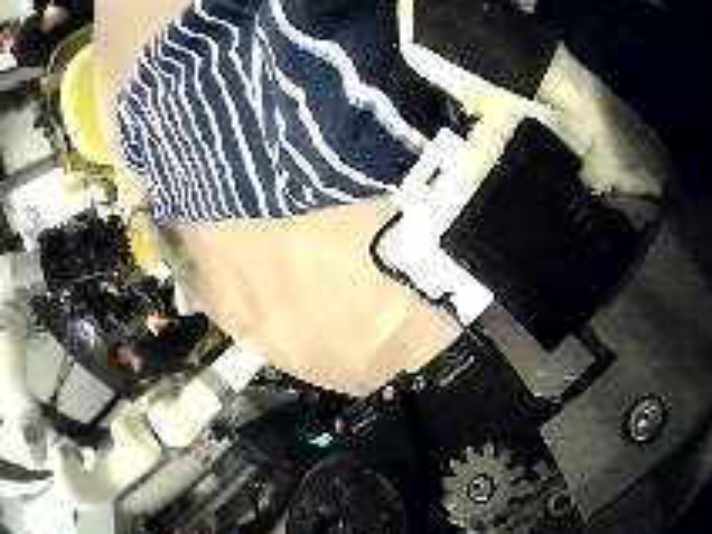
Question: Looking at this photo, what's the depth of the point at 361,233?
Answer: 0.193 metres

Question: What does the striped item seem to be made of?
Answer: It seems to be made of cloth.

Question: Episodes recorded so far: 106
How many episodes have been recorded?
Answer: 106 episodes

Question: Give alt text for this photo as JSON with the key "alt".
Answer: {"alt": "Tilted wrist-camera view of striped navy and white fabric on a beige surface, with gripper parts and clutter around it"}

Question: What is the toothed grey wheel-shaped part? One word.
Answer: Gear

